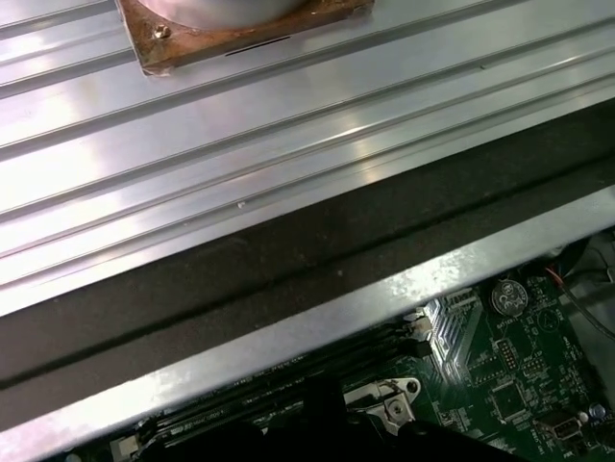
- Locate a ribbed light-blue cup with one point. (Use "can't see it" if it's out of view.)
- can't see it
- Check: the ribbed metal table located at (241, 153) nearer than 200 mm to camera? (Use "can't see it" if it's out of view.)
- No.
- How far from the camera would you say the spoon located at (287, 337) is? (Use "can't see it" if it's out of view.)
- can't see it
